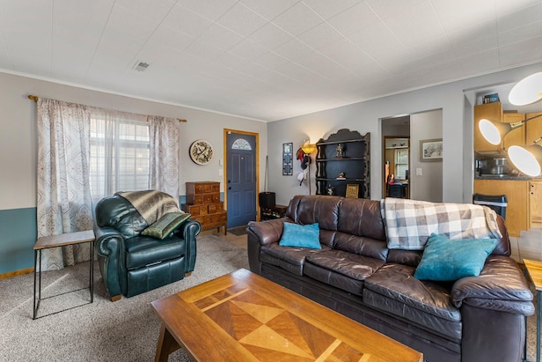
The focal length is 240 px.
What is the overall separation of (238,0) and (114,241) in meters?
2.35

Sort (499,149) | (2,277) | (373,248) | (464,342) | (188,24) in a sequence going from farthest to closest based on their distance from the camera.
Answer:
(499,149) → (2,277) → (373,248) → (188,24) → (464,342)

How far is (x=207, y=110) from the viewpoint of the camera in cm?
475

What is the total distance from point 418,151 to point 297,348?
15.8 ft

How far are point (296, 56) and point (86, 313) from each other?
3198 mm

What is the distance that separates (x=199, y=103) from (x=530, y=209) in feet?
18.8

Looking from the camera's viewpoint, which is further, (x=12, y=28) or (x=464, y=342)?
(x=12, y=28)

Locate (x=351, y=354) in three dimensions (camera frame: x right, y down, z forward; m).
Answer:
(0.37, 0.81, 1.12)

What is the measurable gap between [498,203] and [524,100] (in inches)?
99.1

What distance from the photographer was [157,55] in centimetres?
249

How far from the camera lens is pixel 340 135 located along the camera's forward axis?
175 inches

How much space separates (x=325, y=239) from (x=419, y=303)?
4.07 ft

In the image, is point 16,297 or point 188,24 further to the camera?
point 16,297

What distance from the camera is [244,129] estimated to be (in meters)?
5.43

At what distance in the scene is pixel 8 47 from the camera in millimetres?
2306

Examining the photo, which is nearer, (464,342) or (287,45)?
(464,342)

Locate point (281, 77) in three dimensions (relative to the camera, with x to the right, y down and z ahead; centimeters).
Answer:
(13, -136, 313)

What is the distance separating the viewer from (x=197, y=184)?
425 cm

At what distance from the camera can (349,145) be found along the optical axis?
447 centimetres

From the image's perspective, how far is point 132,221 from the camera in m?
2.88

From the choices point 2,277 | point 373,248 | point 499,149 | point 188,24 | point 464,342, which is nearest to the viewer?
point 464,342

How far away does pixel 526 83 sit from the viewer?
147cm

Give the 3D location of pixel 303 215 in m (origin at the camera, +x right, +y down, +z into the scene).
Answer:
(0.42, 0.44, 3.05)
